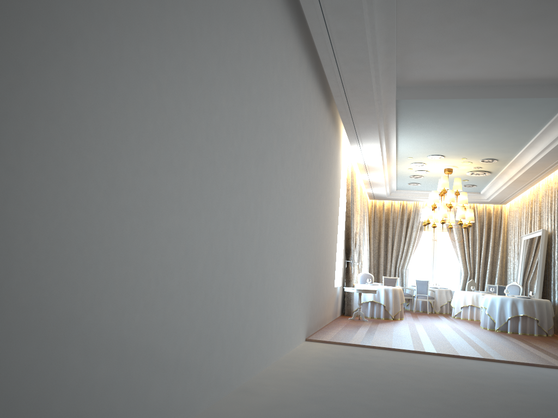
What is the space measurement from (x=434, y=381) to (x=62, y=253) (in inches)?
184

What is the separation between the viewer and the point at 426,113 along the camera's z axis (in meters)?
9.45

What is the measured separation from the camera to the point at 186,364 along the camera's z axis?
3.36 m

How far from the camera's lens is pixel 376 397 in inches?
178

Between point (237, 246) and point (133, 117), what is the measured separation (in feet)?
6.48

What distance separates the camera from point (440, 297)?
1648 cm

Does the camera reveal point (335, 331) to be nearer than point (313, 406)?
No

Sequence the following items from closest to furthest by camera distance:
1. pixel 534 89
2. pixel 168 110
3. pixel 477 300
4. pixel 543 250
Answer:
pixel 168 110 → pixel 534 89 → pixel 543 250 → pixel 477 300

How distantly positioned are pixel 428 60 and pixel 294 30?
2679mm

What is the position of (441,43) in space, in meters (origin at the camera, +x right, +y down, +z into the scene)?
(2.39, -2.44, 7.12)

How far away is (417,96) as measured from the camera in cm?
876

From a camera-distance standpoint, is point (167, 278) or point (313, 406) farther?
point (313, 406)

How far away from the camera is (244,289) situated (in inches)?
180

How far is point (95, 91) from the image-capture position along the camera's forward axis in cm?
224

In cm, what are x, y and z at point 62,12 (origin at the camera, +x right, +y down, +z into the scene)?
(-90, -82, 201)

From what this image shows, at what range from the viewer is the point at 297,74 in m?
6.39

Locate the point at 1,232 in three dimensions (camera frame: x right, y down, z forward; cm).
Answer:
(-100, 9, 175)

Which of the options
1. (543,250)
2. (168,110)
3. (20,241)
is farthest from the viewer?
(543,250)

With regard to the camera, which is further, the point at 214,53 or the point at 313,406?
the point at 313,406

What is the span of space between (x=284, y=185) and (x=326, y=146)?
11.2ft

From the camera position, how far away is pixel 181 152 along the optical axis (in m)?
3.15

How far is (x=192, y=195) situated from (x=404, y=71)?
19.6ft

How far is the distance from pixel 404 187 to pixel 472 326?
20.6ft
